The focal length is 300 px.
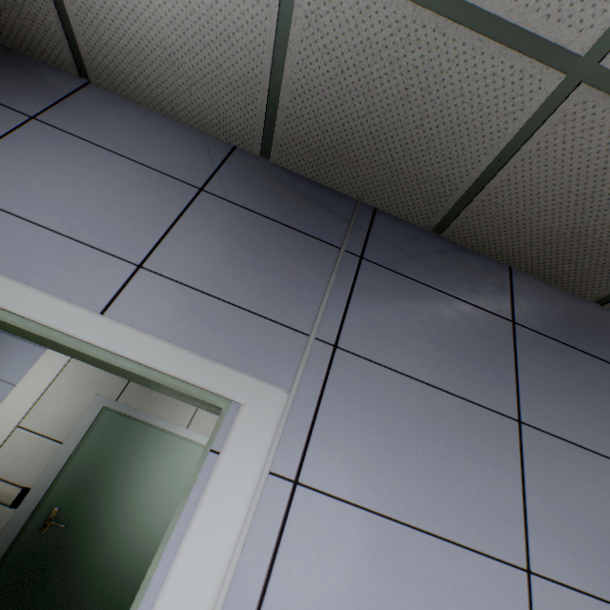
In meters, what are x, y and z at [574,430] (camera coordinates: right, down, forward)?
(1.13, 0.53, 1.28)

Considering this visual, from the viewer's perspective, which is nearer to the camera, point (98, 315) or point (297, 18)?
point (98, 315)

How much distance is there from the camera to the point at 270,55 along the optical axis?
4.03 feet

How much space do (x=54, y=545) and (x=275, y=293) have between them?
3817 millimetres

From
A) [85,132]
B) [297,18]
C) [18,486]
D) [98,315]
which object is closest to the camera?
[98,315]

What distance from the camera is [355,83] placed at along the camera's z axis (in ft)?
3.99

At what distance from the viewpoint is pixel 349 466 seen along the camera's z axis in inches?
39.7

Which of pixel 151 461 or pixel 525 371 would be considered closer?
pixel 525 371

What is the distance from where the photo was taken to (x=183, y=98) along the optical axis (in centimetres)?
149

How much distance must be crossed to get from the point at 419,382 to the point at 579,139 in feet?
3.56

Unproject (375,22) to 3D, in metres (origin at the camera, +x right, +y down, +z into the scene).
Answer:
(0.24, -0.97, 1.05)

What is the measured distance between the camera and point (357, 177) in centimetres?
154

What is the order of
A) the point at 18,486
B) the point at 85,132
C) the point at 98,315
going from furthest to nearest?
the point at 18,486
the point at 85,132
the point at 98,315

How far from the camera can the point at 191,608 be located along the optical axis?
29.7 inches

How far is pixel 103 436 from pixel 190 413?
0.95m

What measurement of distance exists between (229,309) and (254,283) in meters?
0.15

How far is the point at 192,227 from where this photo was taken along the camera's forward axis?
1.31 meters

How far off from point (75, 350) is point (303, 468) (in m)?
0.83

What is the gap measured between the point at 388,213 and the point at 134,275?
4.15 ft

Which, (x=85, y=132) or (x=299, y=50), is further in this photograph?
(x=85, y=132)

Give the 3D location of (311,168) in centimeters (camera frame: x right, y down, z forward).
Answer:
(3, -71, 158)

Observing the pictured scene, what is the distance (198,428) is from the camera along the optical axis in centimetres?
381

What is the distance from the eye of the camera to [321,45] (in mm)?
1149
